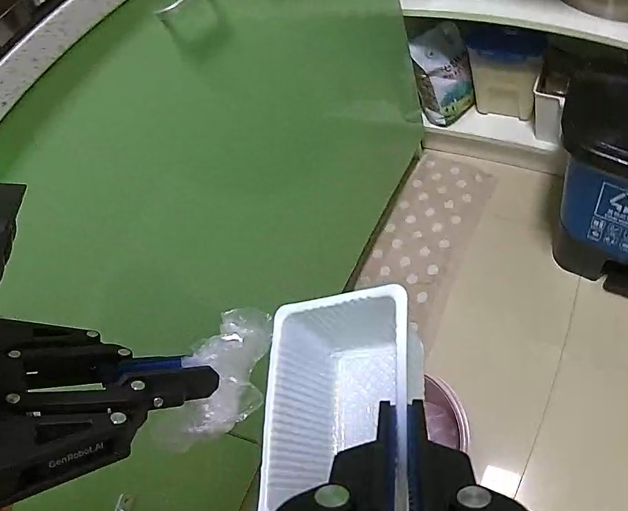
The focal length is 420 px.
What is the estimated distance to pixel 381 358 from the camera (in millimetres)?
149

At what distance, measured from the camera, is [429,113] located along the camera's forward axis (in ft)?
3.275

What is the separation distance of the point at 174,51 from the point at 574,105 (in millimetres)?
581

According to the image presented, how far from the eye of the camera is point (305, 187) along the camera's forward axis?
66.7cm

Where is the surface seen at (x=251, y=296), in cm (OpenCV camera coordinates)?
(-9.3, 5.8, 61.6)

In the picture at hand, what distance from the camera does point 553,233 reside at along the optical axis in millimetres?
843

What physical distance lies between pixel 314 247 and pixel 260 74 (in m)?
0.324

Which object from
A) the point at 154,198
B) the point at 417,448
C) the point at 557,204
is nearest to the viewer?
the point at 417,448

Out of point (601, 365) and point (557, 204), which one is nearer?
point (601, 365)

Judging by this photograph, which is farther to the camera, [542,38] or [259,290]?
[542,38]

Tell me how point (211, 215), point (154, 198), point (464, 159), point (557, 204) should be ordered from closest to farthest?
point (154, 198) < point (211, 215) < point (557, 204) < point (464, 159)

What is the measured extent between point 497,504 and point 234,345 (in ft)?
0.565

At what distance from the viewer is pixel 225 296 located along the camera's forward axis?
1.855ft

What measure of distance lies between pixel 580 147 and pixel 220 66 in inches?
19.86

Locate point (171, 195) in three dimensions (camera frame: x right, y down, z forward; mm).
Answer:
(-159, -69, 448)

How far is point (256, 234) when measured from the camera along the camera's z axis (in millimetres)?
593

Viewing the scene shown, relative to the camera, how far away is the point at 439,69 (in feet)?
2.924

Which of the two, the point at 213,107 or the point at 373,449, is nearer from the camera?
the point at 373,449

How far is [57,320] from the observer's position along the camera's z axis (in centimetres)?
34.8

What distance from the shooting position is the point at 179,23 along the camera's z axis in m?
0.377

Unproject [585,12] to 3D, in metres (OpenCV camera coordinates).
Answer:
(0.505, -0.522, 0.616)

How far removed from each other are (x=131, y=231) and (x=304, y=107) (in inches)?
12.67

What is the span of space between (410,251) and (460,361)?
28.8 centimetres
